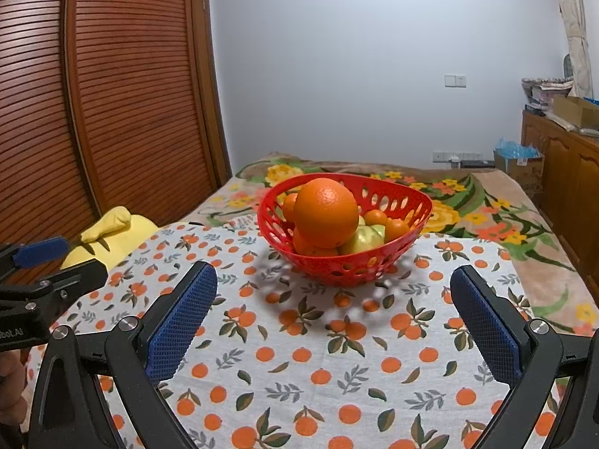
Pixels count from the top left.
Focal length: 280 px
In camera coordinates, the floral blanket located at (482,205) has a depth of 105.3 cm.
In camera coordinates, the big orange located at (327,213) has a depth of 30.6 cm.
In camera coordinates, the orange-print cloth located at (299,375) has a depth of 24.0 cm.
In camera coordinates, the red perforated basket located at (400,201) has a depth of 44.3 cm.
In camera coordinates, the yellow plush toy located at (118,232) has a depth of 66.4 cm.
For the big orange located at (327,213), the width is 7.2 cm.
